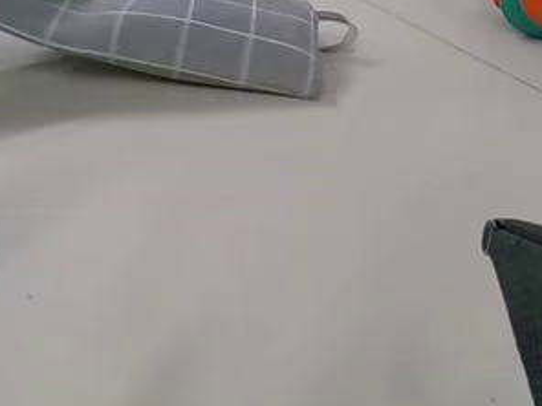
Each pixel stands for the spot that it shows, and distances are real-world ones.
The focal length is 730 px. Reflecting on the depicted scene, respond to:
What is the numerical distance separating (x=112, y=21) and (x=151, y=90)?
0.161ft

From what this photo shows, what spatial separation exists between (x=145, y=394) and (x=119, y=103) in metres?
0.250

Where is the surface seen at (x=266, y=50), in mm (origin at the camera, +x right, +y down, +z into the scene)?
(-3, -93, 442)

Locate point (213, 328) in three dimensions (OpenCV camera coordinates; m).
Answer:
(-0.020, 0.042, 0.244)

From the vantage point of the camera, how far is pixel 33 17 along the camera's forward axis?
424 mm

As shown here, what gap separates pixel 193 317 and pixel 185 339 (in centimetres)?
1.2

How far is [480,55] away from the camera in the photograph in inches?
21.10

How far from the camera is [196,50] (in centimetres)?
43.5

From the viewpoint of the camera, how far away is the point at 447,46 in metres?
0.558

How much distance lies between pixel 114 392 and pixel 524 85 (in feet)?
1.209

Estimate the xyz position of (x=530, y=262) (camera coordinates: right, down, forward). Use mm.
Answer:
(33, 8, 97)

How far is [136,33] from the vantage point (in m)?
0.428

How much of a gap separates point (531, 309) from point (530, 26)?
0.512m

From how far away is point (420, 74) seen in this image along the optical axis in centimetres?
49.8

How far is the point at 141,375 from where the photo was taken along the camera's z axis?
0.223 meters

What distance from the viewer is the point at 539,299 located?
0.094 m

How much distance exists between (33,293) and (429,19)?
0.463 m

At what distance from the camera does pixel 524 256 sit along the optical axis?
9.8 cm
